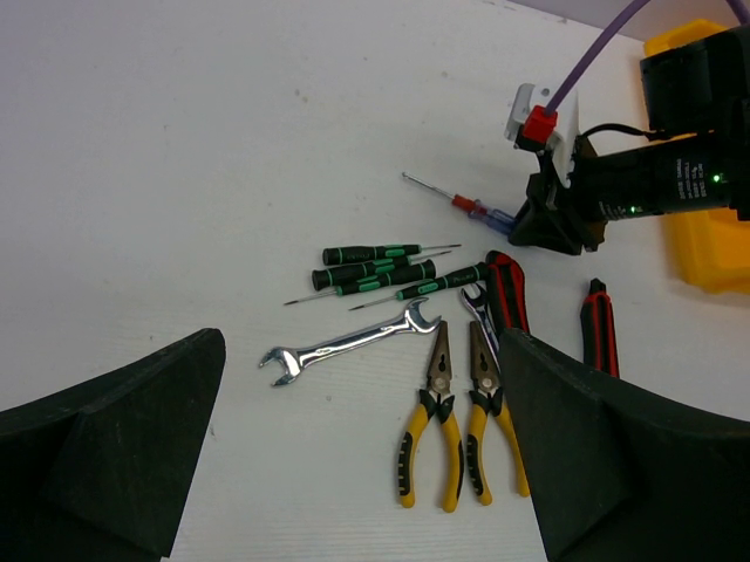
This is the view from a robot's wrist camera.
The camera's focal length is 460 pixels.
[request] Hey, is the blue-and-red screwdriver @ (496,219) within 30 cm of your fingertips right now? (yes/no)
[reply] No
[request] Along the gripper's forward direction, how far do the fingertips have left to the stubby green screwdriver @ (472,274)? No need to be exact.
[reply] About 21 cm.
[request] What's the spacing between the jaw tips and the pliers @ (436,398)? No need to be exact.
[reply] 28 cm, roughly.
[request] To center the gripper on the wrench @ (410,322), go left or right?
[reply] That's right.
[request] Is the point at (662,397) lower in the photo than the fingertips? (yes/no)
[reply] Yes.
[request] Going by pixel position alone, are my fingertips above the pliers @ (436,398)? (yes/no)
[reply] Yes.
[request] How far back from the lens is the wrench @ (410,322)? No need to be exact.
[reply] Its depth is about 43 cm.
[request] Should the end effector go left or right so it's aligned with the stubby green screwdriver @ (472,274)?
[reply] Going by the photo, right.
